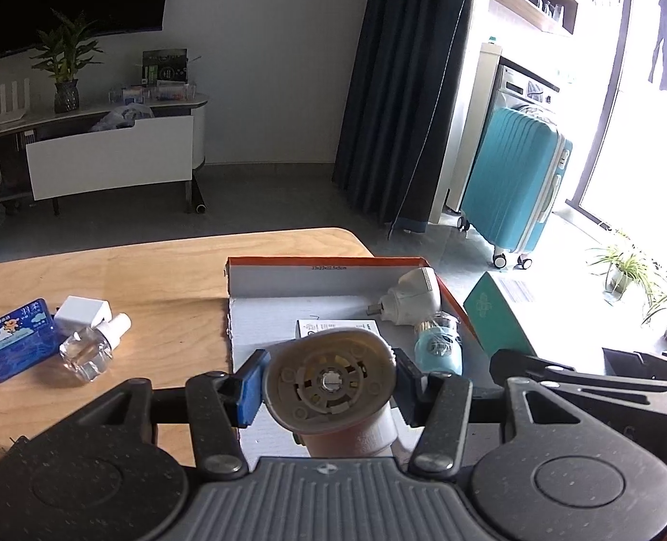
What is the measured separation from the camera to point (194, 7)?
101.5cm

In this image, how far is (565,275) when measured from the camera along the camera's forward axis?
1.36m

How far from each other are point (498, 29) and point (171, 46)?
1802mm

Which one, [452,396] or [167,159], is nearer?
[452,396]

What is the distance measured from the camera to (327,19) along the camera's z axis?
4.023 ft

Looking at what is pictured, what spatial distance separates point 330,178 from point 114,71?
1104mm

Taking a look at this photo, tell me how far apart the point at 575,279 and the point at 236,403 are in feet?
5.53

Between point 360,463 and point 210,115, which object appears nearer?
point 360,463

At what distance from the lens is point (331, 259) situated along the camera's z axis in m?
0.36

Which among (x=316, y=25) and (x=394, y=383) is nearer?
(x=394, y=383)

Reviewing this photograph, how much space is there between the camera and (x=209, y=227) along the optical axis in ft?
3.80

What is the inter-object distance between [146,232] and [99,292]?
2.779 feet

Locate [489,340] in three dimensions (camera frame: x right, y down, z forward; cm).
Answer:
(7.8, 3.5, 16.5)

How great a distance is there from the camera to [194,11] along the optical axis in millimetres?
1024

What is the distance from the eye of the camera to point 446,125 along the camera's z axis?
109.6 centimetres

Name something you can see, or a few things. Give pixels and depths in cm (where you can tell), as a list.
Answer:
- wooden counter [150, 285]: 34.7 cm
- white cube charger [83, 316]: 25.9 cm
- white label card [322, 325]
- open box [331, 268]: 36.1 cm
- clear refill bottle [90, 349]
- small teal bottle [439, 351]: 27.6 cm

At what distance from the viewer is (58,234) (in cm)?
97.6

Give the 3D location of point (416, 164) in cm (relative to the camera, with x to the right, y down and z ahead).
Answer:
(26.7, -34.3, 109.5)
